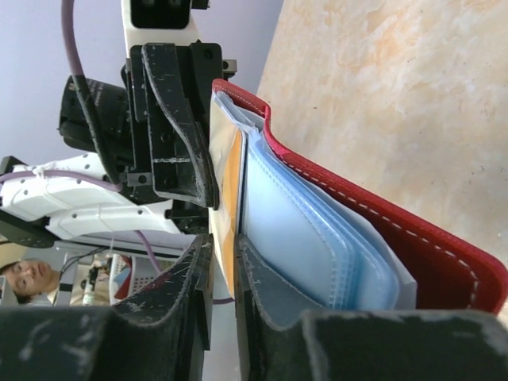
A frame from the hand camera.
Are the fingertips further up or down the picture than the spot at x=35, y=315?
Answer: up
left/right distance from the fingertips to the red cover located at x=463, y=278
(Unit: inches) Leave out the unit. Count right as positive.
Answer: +2
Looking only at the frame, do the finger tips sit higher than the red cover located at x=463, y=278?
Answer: yes
